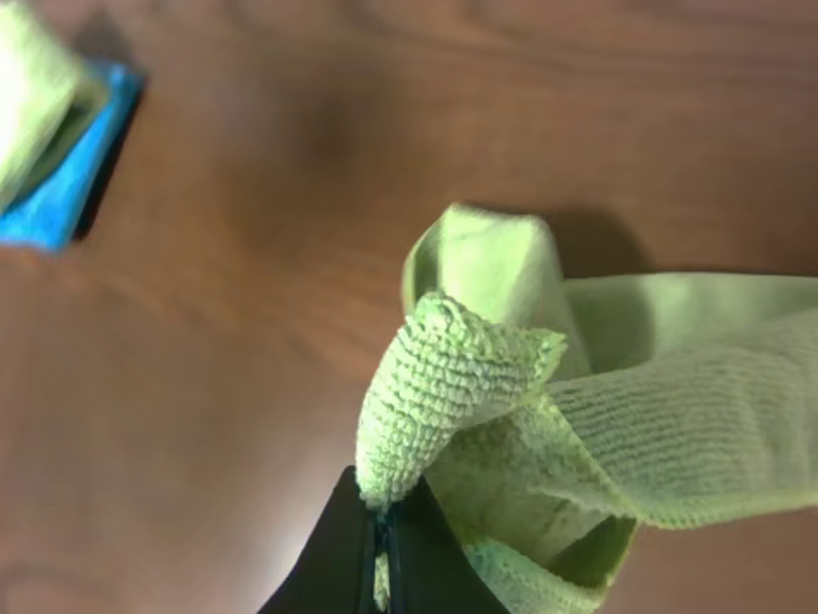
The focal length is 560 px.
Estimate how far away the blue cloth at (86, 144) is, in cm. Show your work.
True size ~ 17.2 cm
Edge pixels: (11, 244), (138, 76)
Size in pixels = sqrt((138 - 11)**2 + (244 - 76)**2) = 211 px
Distance = focal length * true size / size in pixels = 560 * 17.2 / 211 = 45.6 cm
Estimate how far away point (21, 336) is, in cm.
44.5
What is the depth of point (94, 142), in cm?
44.1
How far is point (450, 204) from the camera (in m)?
0.326
